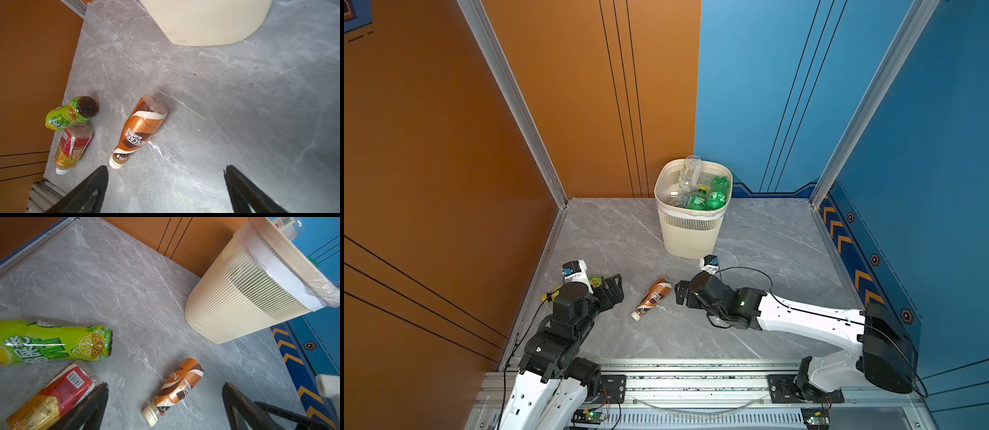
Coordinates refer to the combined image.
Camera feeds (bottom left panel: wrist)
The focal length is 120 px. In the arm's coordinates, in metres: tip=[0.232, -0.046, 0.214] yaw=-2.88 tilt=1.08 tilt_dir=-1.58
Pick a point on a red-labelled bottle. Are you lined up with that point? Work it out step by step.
Red-labelled bottle: at (55, 394)
Spot straight below the gripper: (120, 397)
Error right in the picture ≈ -0.100 m
Error up in the picture ≈ 0.002 m
Picture right, in the arm's axes = (cos(yaw), sin(yaw)) = (cos(-2.88), sin(-2.88)) = (-0.966, -0.259)
Picture up, in the arm's axes = (-sin(yaw), cos(yaw)) = (0.259, -0.966)
Move = error right × picture right + error up × picture up = -0.100 × (-0.966, -0.259) + 0.002 × (0.259, -0.966) = (0.097, 0.024) m
New position = tip + move = (0.232, -0.046) + (0.097, 0.024) = (0.329, -0.022) m
Length of the move = √(0.097² + 0.024²) = 0.100 m
Lined up (within 0.02 m)? 0.100 ≥ 0.02, so no
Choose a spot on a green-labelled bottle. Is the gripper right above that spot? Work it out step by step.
Green-labelled bottle: at (55, 342)
Spot straight below the gripper: (120, 397)
Error right in the picture ≈ -0.125 m
Error up in the picture ≈ 0.071 m
Picture right, in the arm's axes = (cos(yaw), sin(yaw)) = (cos(-2.88), sin(-2.88)) = (-0.966, -0.259)
Picture up, in the arm's axes = (-sin(yaw), cos(yaw)) = (0.259, -0.966)
Move = error right × picture right + error up × picture up = -0.125 × (-0.966, -0.259) + 0.071 × (0.259, -0.966) = (0.139, -0.036) m
New position = tip + move = (0.232, -0.046) + (0.139, -0.036) = (0.371, -0.082) m
Length of the move = √(0.139² + (-0.036)²) = 0.144 m
Lined up (within 0.02 m)? 0.144 ≥ 0.02, so no
